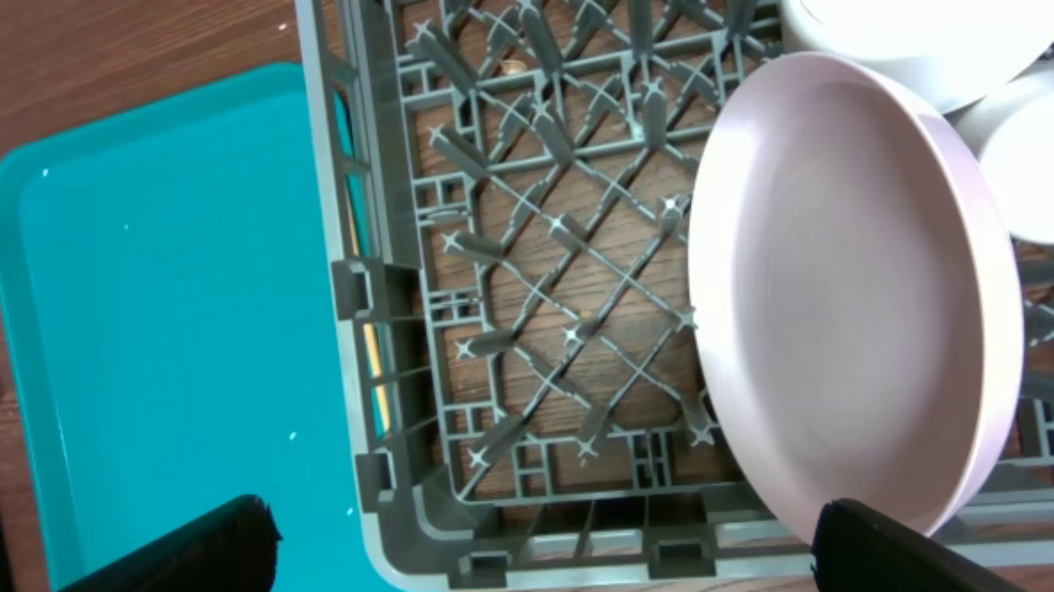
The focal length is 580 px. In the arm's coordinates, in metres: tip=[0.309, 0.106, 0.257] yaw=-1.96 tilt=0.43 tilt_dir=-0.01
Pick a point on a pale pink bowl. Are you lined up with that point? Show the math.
Pale pink bowl: at (859, 304)
Spot straight below the gripper: (617, 364)
Error right in the image ≈ 0.095 m
Error up in the image ≈ 0.038 m
Image right, in the arm's axes = (cos(yaw), sin(yaw)) = (cos(-1.96), sin(-1.96)) = (-0.379, -0.925)
Image up, in the arm's axes = (-sin(yaw), cos(yaw)) = (0.925, -0.379)
Move = error right * image right + error up * image up = 0.095 * (-0.379, -0.925) + 0.038 * (0.925, -0.379) = (-0.001, -0.102) m
Goal = tip + move = (0.309, 0.106) + (-0.001, -0.102) = (0.308, 0.004) m
Length of the move = sqrt((-0.001)^2 + (-0.102)^2) = 0.102 m
Lined up (within 0.02 m)? 0.102 >= 0.02, so no
